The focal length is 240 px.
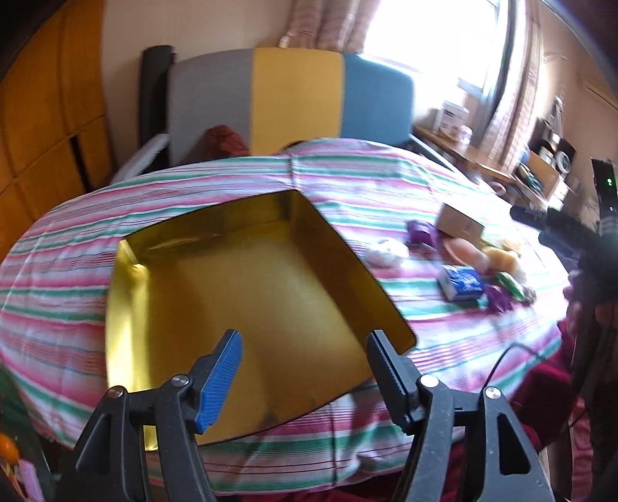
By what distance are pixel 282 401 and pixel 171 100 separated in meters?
1.116

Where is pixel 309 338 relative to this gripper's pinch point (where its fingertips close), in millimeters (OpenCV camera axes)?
(6, 39, 117)

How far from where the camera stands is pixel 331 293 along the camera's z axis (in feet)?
0.940

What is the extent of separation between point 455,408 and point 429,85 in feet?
5.471

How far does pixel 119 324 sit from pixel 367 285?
0.274 metres

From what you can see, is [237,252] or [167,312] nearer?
[167,312]

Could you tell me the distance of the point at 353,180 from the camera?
1.621 feet

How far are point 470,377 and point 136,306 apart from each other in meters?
0.423

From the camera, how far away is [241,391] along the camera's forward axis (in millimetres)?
203

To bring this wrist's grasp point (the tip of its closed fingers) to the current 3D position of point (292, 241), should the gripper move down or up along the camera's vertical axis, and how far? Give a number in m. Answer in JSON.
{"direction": "up", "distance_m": 0.076}

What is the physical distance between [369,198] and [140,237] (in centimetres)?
41.7

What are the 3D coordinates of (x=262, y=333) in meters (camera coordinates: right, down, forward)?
(-0.045, 0.068, 0.247)

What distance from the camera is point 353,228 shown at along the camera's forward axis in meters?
0.376

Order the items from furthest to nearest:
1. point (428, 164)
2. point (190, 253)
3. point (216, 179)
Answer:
point (428, 164) > point (216, 179) > point (190, 253)

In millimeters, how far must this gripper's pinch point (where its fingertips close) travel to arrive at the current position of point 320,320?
135

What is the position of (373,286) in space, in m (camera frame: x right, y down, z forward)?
(0.074, 0.017, 0.244)

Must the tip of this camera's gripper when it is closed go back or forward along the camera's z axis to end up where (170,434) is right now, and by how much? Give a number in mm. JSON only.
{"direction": "back", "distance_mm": 84}

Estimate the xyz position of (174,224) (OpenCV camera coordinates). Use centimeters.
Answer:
(-18.0, -6.3, 29.4)

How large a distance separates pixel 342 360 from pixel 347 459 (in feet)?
0.344

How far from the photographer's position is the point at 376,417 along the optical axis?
0.622ft

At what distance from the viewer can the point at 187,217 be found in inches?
11.71

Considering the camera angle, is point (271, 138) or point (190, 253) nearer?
point (190, 253)

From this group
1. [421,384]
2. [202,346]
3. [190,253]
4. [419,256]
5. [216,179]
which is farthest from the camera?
[216,179]

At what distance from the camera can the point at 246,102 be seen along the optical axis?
772 millimetres

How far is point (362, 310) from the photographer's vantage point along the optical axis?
270mm

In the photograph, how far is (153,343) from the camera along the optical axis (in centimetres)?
22.2

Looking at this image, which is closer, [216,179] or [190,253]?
[190,253]
